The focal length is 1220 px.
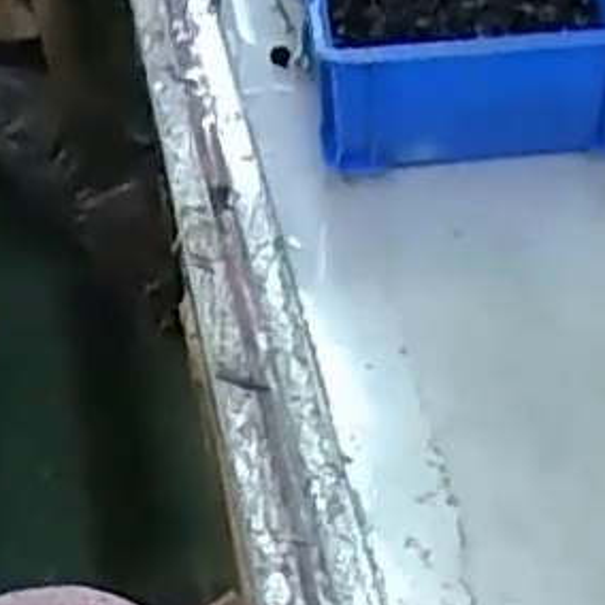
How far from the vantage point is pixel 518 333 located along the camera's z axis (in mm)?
470

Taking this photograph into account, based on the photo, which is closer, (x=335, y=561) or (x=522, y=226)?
(x=335, y=561)

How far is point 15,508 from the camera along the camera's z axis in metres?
1.41

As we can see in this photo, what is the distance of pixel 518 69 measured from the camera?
0.50 metres

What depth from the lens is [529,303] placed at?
1.579ft

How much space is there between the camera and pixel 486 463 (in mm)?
429

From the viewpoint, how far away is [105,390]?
1431mm

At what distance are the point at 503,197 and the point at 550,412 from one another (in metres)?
0.12

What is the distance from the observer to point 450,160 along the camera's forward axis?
0.54m

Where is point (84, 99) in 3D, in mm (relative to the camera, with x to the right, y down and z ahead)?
(-247, -230, 1444)

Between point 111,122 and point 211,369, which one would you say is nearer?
point 211,369

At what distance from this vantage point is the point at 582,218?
512 millimetres

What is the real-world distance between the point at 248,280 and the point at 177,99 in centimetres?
10.8

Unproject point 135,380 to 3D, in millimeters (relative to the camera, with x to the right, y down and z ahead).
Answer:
(-193, 91, 1431)

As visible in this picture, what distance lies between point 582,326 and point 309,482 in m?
0.13

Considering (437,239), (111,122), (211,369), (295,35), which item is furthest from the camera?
(111,122)

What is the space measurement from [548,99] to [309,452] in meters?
0.19

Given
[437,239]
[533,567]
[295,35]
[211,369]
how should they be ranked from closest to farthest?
[533,567] → [211,369] → [437,239] → [295,35]

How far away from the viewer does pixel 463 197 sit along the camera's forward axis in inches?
20.83

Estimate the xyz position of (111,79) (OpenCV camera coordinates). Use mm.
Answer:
(-214, -251, 1438)

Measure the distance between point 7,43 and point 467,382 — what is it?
107.7 cm

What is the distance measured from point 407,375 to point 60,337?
40.98 inches

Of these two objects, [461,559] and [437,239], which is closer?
[461,559]
